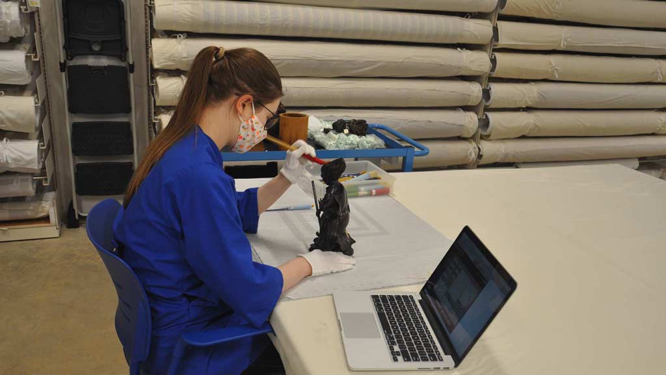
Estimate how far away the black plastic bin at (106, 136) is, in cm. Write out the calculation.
Edges: (71, 138), (132, 138)
Physical span ~ 39.2 cm
Apparent span = 132 - 71 = 61 px
Focal length ~ 530 px
Depth = focal length * physical span / apparent span = 530 * 39.2 / 61 = 340.6 cm
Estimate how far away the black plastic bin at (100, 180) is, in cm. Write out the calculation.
Edges: (74, 174), (132, 174)
Physical span ~ 38.1 cm
Apparent span = 132 - 74 = 58 px
Depth = focal length * physical span / apparent span = 530 * 38.1 / 58 = 348.2 cm
